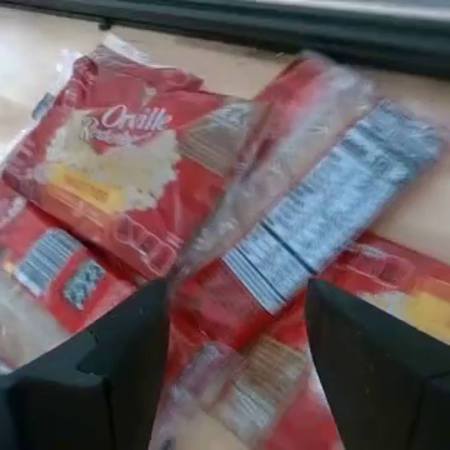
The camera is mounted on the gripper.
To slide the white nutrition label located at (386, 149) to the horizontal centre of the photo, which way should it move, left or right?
left
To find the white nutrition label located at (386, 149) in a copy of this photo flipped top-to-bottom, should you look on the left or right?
right
